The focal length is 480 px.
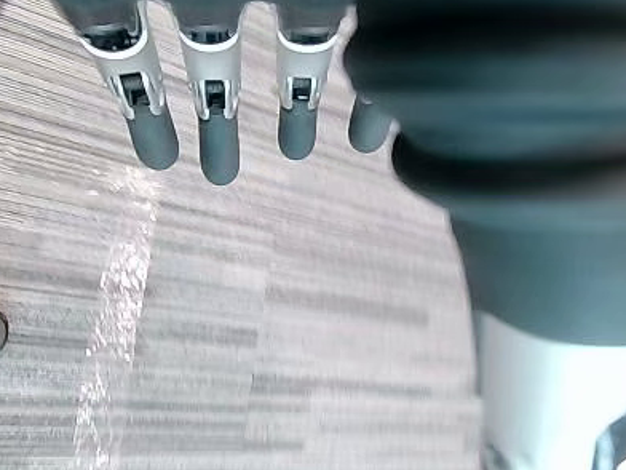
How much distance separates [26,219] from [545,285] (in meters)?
0.542

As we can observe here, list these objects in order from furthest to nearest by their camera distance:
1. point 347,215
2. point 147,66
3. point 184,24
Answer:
point 347,215 → point 147,66 → point 184,24

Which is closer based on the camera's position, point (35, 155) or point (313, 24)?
point (313, 24)

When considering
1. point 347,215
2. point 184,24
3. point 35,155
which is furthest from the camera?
point 347,215

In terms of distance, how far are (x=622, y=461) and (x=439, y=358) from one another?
2.525 feet

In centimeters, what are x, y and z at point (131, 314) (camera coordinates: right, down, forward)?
(-21.3, 9.3, 54.3)

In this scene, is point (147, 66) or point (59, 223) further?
point (59, 223)

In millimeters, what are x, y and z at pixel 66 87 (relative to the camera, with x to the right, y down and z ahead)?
(-281, -169, 517)

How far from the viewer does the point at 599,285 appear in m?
0.064

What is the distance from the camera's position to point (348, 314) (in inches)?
28.08

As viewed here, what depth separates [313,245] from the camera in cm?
68.4

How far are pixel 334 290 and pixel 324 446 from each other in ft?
0.717

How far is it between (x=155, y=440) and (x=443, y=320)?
0.491 metres

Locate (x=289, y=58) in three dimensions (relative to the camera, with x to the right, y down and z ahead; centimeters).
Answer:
(-0.7, -5.1, 13.9)

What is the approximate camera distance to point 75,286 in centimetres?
51.2

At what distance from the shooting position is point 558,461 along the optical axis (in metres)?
0.079

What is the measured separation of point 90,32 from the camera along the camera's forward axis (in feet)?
0.351

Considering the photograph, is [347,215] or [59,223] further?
[347,215]

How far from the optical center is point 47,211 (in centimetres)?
49.9

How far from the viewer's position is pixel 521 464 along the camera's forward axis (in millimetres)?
83

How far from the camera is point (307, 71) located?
0.467ft

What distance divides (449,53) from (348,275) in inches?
26.30

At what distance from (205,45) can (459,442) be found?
0.853m
